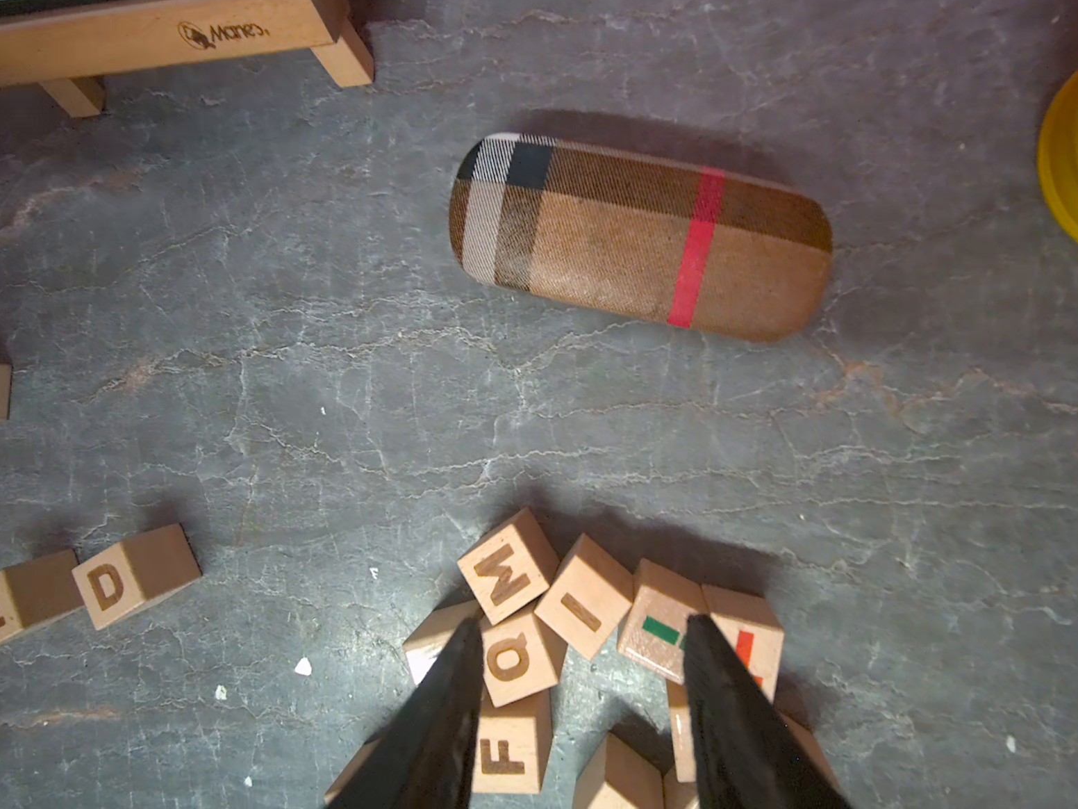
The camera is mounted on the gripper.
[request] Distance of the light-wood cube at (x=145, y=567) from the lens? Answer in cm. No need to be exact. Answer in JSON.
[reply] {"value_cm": 23}
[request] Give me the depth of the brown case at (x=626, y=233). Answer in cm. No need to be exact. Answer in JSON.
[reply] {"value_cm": 19}
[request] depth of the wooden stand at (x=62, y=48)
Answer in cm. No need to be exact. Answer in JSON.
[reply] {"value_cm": 20}
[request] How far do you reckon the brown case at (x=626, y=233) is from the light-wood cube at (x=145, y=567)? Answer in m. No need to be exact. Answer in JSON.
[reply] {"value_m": 0.27}
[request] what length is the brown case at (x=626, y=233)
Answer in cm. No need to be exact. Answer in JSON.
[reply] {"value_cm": 16}
